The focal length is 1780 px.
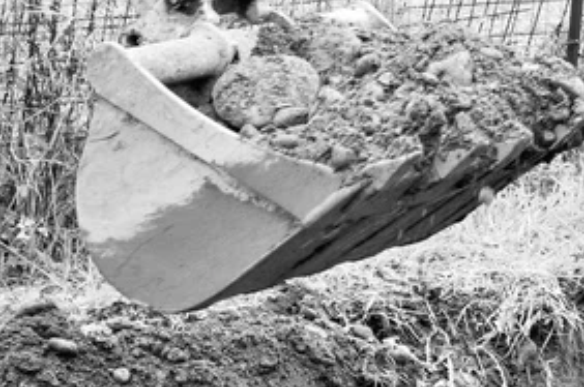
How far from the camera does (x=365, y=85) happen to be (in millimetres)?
3339

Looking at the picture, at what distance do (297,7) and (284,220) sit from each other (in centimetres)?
338

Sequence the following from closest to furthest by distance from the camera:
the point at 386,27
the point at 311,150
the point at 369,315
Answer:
the point at 311,150 → the point at 386,27 → the point at 369,315

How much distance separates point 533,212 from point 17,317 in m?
1.90

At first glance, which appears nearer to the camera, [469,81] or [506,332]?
[469,81]

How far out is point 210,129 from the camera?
312cm

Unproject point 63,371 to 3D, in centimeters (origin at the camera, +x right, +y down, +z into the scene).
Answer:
(-52, 40, 409)

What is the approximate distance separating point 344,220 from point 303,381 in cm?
120

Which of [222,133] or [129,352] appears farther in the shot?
[129,352]

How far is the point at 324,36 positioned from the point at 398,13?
309 cm

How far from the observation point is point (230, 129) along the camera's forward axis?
3274mm

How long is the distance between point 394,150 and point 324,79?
43 centimetres

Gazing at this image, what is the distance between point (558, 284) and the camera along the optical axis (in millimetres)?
4828

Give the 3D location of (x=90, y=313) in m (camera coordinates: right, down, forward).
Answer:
(-0.50, 0.30, 4.48)

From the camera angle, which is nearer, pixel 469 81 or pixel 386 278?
pixel 469 81

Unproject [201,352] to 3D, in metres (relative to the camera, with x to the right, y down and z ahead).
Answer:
(-0.21, 0.38, 4.22)

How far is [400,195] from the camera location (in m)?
3.17

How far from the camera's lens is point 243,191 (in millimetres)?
3103

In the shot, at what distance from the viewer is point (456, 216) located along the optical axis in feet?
11.6

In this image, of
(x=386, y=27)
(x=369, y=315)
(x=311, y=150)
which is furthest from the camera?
(x=369, y=315)

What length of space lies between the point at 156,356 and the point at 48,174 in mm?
1364

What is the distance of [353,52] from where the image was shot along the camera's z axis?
3.51m

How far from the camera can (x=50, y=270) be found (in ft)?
16.8
